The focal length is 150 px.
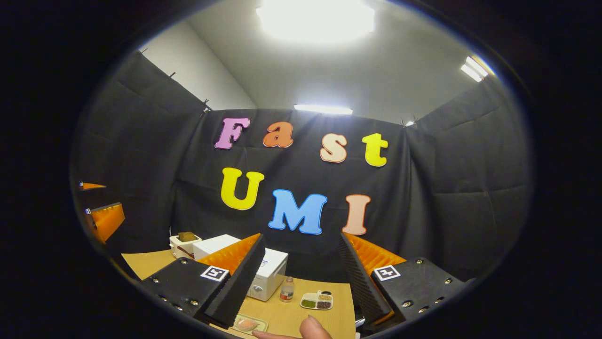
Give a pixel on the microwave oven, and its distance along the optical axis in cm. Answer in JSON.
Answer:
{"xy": [269, 278], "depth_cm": 42.6}

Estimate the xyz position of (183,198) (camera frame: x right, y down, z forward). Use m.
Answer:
(-0.941, 0.229, 0.911)

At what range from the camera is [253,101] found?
2.662 m

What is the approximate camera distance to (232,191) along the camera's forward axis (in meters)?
0.923

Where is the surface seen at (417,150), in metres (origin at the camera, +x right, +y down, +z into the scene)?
(0.788, -0.175, 0.797)

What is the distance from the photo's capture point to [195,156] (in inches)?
39.30

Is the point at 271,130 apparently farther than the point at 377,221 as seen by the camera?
Yes

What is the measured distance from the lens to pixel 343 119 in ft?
3.463

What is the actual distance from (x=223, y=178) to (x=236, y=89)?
6.973 ft

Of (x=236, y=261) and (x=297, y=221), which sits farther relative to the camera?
(x=297, y=221)

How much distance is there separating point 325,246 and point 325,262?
0.126 metres

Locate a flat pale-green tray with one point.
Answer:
(248, 324)

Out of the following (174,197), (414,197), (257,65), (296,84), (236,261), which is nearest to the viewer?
(236,261)

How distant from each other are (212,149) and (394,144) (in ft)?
4.584

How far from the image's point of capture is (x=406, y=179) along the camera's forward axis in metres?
0.834

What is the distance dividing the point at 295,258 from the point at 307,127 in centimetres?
99.7

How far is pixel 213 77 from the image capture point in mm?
1527

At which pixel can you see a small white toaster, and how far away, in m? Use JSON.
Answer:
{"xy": [184, 245], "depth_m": 0.491}

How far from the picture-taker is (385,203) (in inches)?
32.69

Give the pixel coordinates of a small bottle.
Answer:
[287,289]

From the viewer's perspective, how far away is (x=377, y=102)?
6.830 ft
